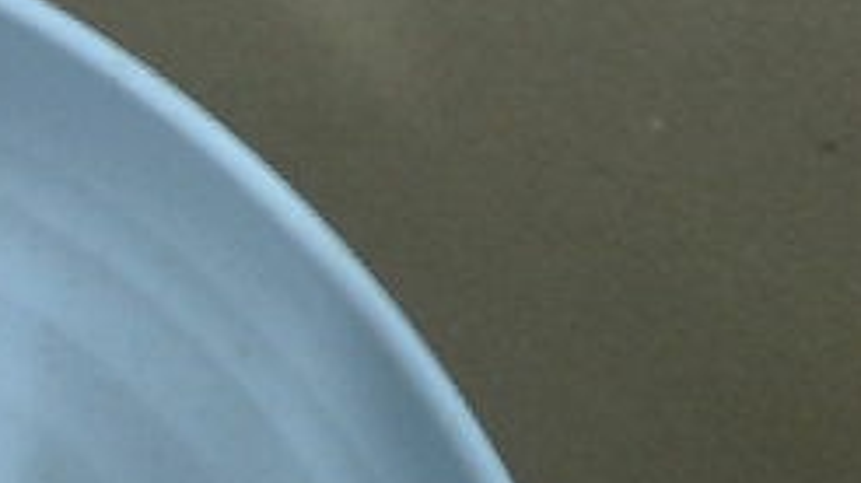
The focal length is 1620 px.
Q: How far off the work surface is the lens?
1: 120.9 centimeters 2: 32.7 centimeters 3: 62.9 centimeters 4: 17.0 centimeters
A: 4: 17.0 centimeters
